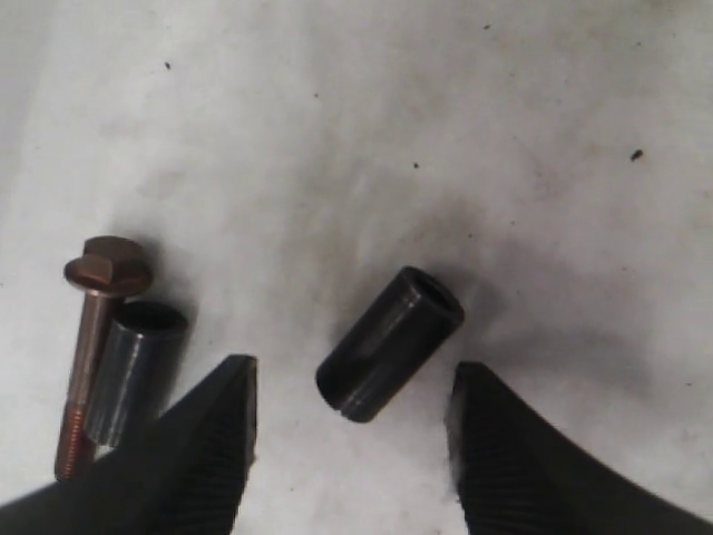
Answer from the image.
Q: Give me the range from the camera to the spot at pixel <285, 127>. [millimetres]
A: 130 mm
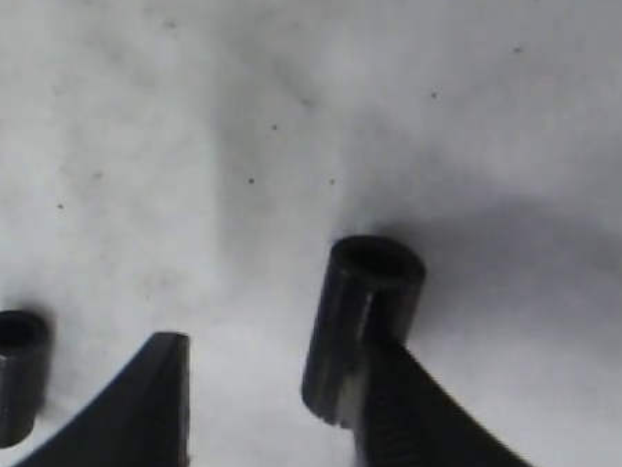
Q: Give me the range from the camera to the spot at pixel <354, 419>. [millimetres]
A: 129 mm
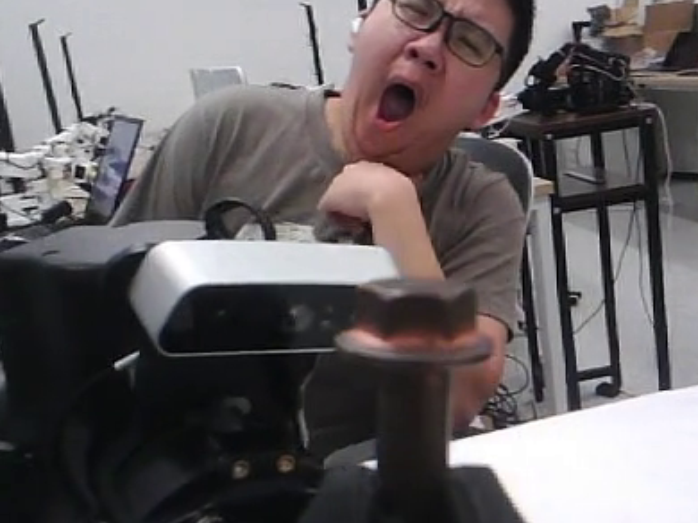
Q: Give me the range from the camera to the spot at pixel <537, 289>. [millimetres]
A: 2104 mm
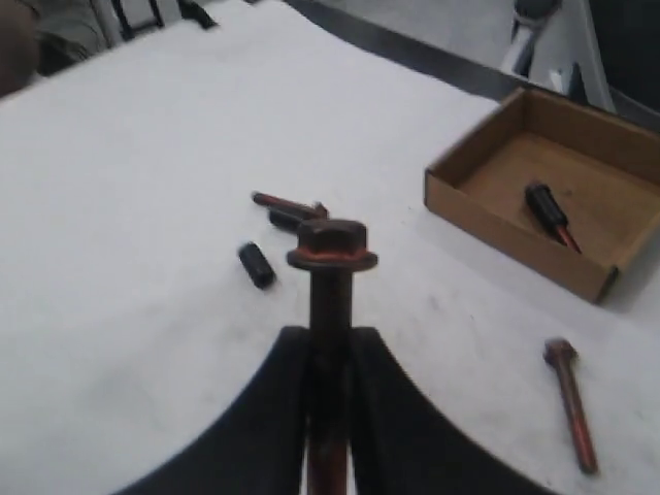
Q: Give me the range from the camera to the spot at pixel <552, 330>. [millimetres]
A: 348 mm
